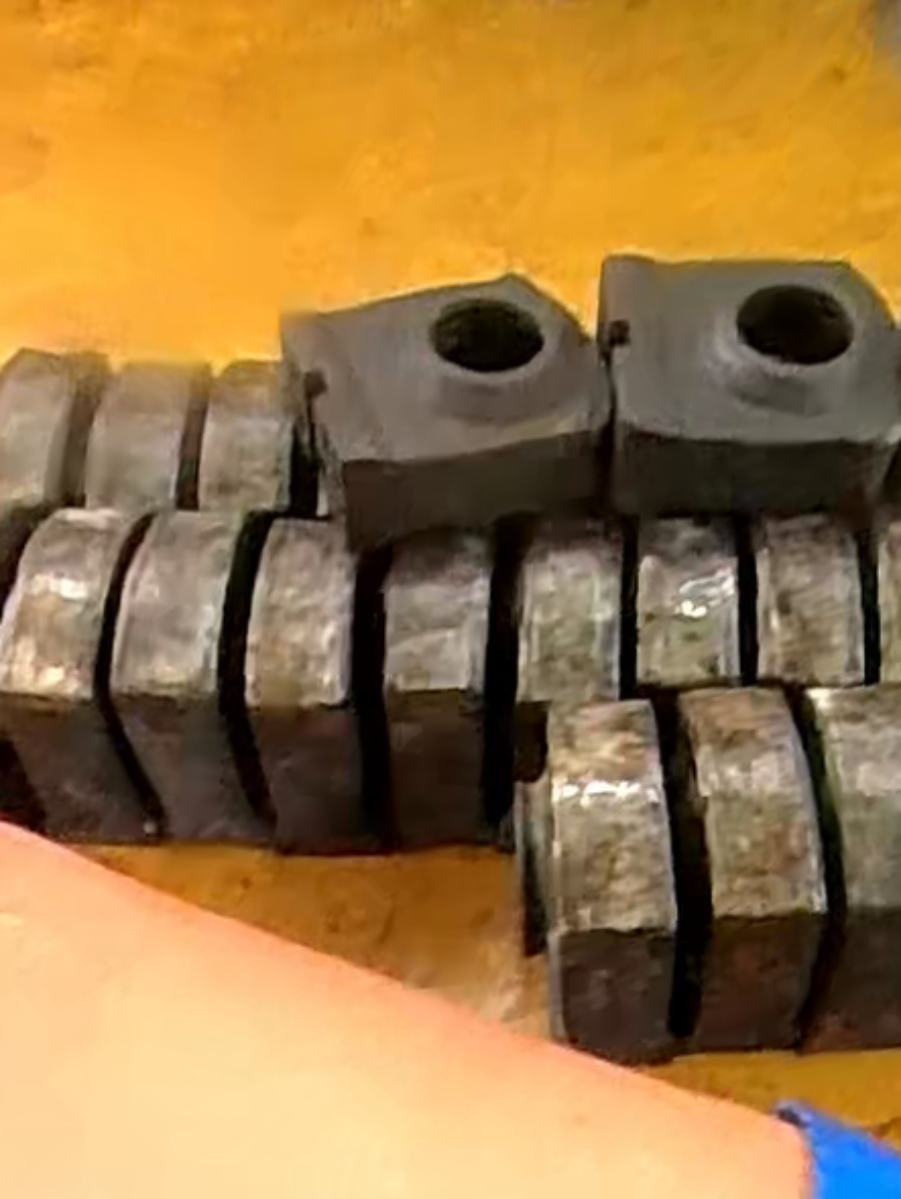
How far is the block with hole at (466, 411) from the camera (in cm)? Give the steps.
Endpoints: (309, 432), (608, 381)
Actual span ≈ 19.1 cm
Span in pixels = sqrt((608 - 309)^2 + (432 - 381)^2) = 303 px
Focal length ≈ 1480 px
Depth = focal length * actual span / span in pixels = 1480 * 19.1 / 303 = 93.3 cm
